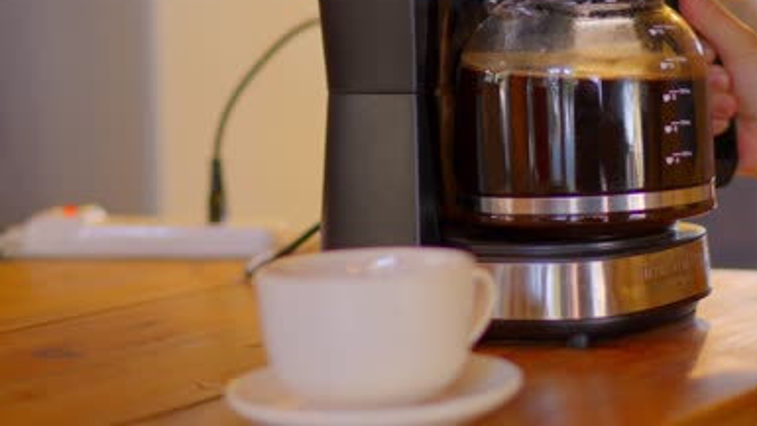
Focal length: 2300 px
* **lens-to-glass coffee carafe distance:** 129.1 centimeters.
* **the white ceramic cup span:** 10.7 centimeters.
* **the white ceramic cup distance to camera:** 105.7 centimeters.
